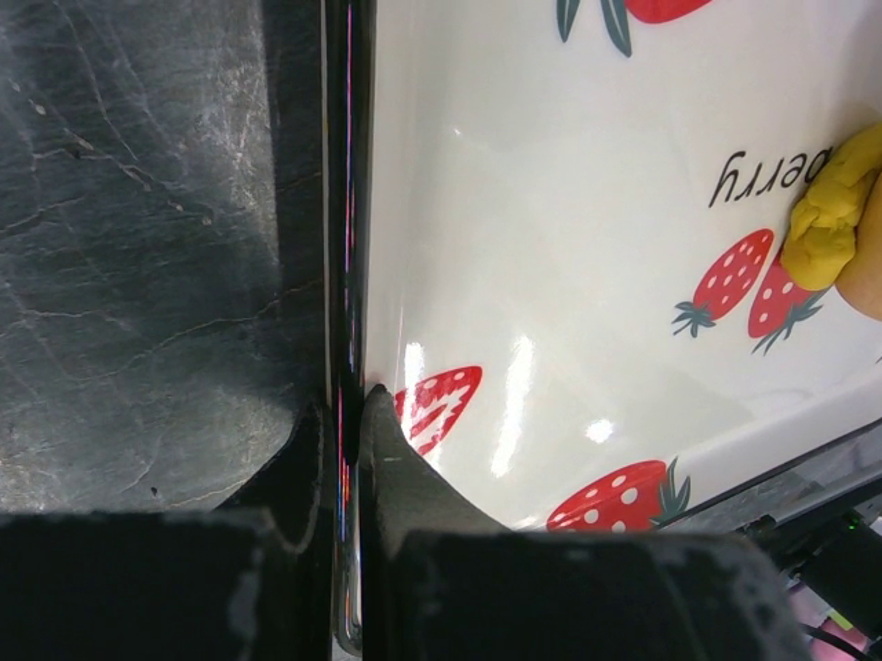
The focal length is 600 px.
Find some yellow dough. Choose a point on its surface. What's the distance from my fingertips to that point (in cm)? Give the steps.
Where the fingertips would meet: pixel (350, 406), depth: about 14.9 cm
Yellow dough: pixel (828, 210), depth: about 18.7 cm
Forward = object depth - fingertip depth = 18.7 - 14.9 = 3.8 cm
Right of the fingertips: about 15.1 cm
Down from the fingertips: about -5.7 cm
Total distance = sqrt(forward^2 + right^2 + down^2) = sqrt(3.8^2 + 15.1^2 + (-5.7)^2) = 16.6 cm
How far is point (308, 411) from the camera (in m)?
0.128
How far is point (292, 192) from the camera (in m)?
0.116
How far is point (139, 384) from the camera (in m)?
0.125
